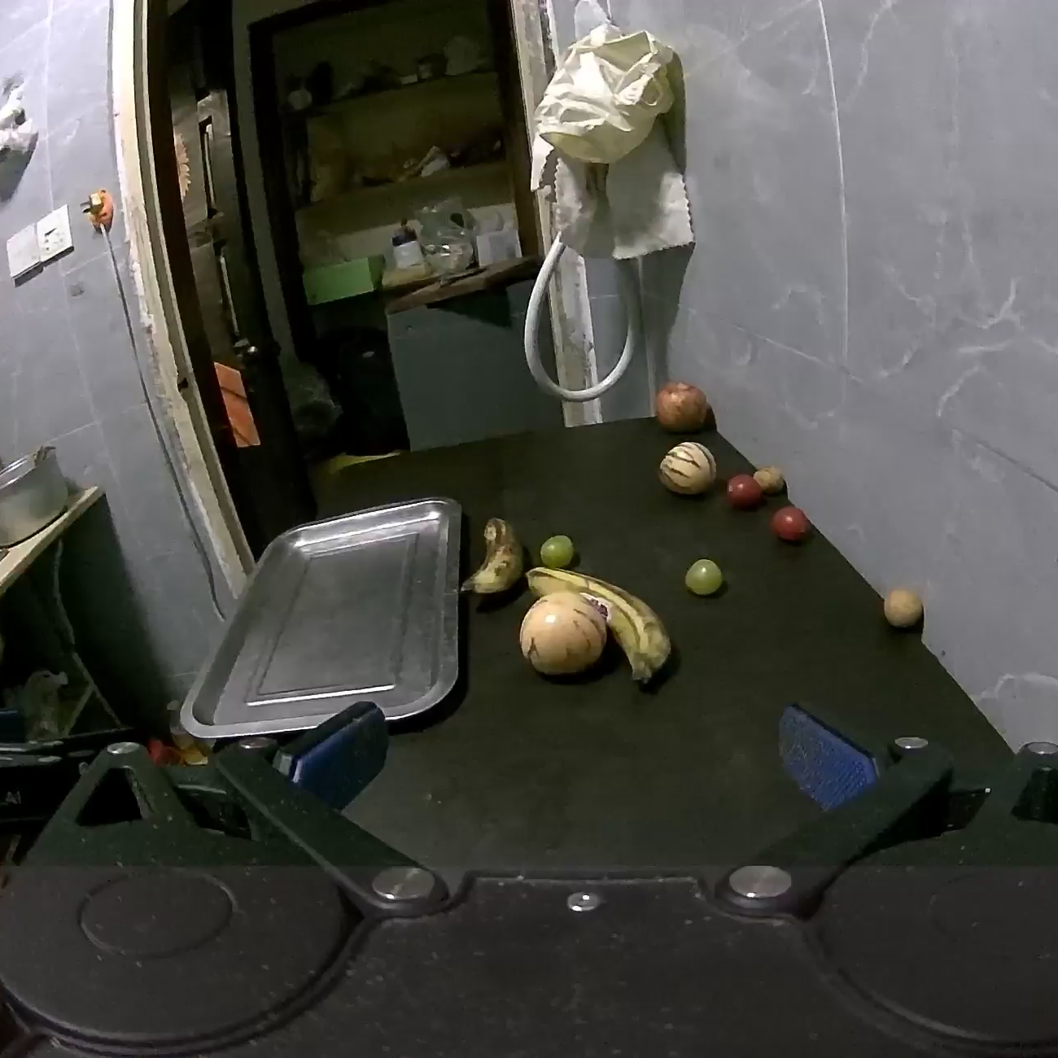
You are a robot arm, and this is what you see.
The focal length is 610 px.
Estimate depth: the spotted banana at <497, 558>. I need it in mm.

462

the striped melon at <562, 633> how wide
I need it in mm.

54

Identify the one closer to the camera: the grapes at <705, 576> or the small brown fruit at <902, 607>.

small brown fruit

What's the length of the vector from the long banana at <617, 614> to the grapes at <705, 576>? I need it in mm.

86

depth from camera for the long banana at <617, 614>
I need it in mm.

383

